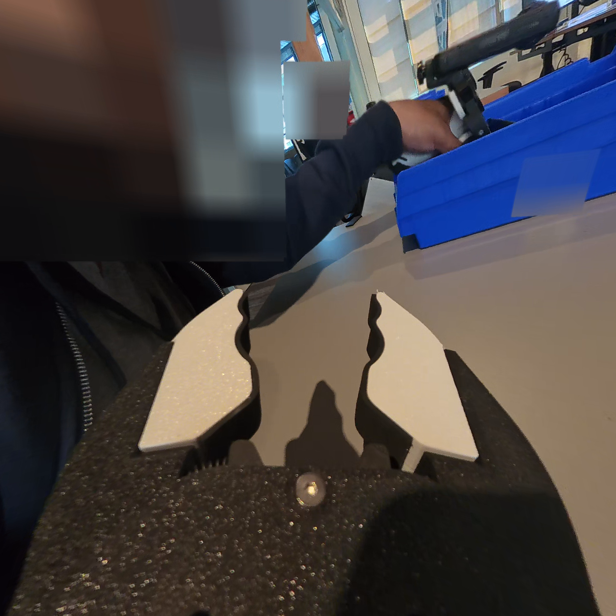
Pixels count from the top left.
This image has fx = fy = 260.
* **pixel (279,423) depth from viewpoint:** 217 millimeters
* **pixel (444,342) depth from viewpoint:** 209 millimeters
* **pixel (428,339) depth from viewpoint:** 96 millimeters
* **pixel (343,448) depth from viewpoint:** 176 millimeters
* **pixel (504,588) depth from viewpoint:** 40 millimeters
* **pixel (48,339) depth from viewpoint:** 200 millimeters
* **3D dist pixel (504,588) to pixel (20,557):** 264 millimeters
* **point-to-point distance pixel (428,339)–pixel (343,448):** 119 millimeters
